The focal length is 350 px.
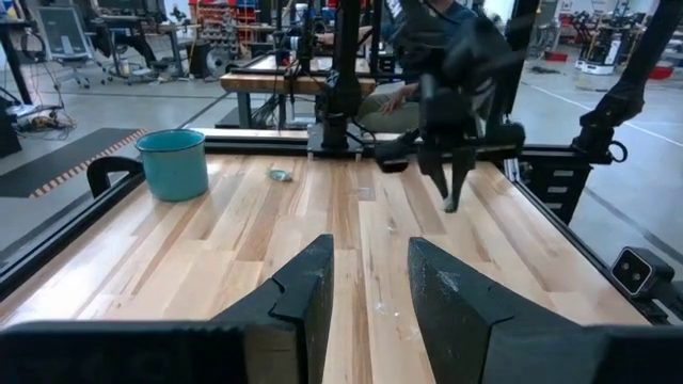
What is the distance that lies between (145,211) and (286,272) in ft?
1.876

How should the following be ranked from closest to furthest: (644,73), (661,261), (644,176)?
(661,261), (644,73), (644,176)

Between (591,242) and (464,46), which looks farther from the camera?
(591,242)

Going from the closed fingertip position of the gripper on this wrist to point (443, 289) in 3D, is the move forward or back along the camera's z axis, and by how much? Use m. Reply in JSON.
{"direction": "back", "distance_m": 0.032}

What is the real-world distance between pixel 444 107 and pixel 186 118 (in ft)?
13.560

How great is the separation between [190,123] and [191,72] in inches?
68.93

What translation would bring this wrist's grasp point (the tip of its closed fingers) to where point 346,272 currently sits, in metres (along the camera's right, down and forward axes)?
(-0.007, 0.080, 0.335)

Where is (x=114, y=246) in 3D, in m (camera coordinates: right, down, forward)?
(-0.318, 0.072, 0.475)

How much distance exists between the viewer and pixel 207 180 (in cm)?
63.2

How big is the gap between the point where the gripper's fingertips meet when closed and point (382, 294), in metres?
0.320

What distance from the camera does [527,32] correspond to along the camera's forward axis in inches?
26.52

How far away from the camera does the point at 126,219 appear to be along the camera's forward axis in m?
0.538

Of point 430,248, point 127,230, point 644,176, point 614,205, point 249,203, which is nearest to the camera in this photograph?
point 430,248

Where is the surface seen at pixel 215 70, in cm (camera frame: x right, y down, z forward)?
(-191.6, -184.9, 511.8)

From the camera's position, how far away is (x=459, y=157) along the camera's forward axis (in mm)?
439

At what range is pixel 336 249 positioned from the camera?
0.487m

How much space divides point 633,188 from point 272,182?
9.782ft

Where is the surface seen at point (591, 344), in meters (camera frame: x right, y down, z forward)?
(0.028, 0.017, 0.039)

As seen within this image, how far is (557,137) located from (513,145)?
3.070 m

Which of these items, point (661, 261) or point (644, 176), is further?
point (644, 176)

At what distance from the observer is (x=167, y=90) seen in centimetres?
516.8

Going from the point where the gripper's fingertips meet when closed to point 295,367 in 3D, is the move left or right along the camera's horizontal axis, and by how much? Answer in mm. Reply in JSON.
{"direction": "left", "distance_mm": 18}

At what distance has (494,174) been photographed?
0.727 m

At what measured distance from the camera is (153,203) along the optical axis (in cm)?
58.4

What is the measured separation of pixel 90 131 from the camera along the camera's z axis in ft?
11.739

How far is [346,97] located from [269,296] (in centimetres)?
68.8

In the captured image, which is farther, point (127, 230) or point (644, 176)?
point (644, 176)
